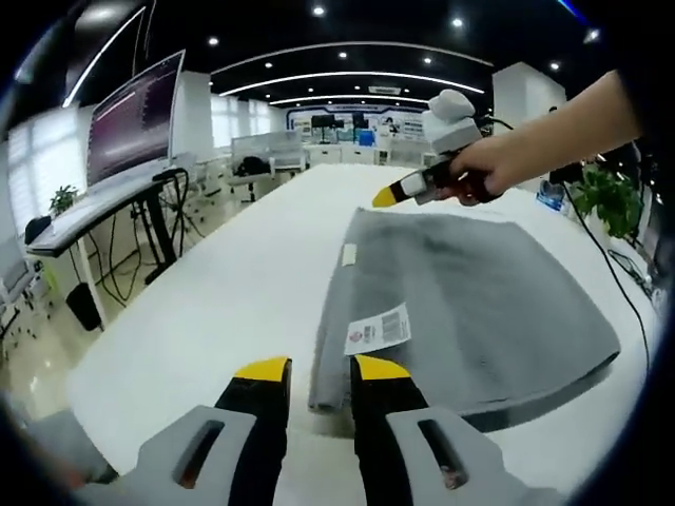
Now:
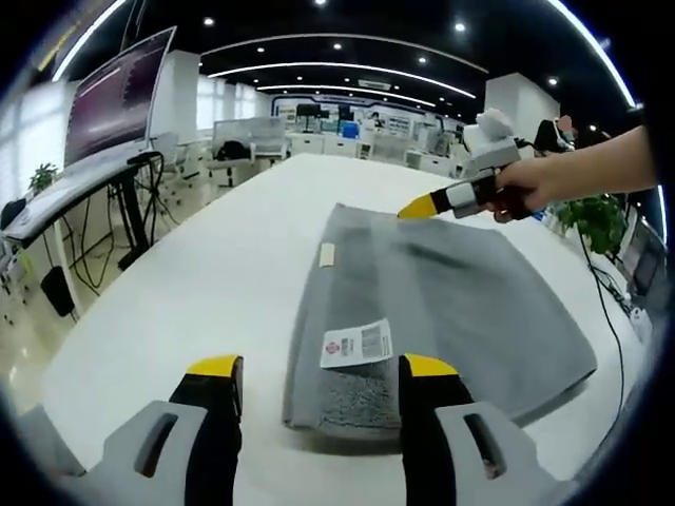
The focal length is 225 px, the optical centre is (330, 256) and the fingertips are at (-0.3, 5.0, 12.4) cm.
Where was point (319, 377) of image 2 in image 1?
[343, 363]
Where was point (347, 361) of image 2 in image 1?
[369, 346]
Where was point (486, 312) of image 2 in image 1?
[503, 298]
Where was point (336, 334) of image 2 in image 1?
[359, 324]
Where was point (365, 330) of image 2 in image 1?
[385, 317]
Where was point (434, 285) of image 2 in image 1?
[450, 275]
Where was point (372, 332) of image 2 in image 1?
[392, 318]
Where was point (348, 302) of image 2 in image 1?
[369, 295]
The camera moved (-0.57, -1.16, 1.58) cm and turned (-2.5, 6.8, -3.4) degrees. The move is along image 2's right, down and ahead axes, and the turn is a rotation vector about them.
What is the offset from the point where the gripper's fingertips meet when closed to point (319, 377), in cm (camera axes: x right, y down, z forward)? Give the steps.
In image 1: (343, 363)
Lens distortion: too large to triangulate
Depth ≈ 13.2 cm
Right of the camera ≈ -0.8 cm
Down from the camera ≈ 7.9 cm
From the fingertips = (right, down, depth) - fingertips = (-0.8, 7.9, 13.2) - (-0.3, 5.0, 12.4) = (-0.5, 2.9, 0.8) cm
Between the fingers? no
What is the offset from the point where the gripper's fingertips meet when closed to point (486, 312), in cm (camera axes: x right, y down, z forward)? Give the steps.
In image 1: (503, 298)
Lens distortion: too large to triangulate
Depth ≈ 19.4 cm
Right of the camera ≈ 16.9 cm
Down from the camera ≈ 6.1 cm
From the fingertips = (right, down, depth) - fingertips = (16.9, 6.1, 19.4) - (-0.3, 5.0, 12.4) = (17.2, 1.1, 7.0) cm
Between the fingers? no
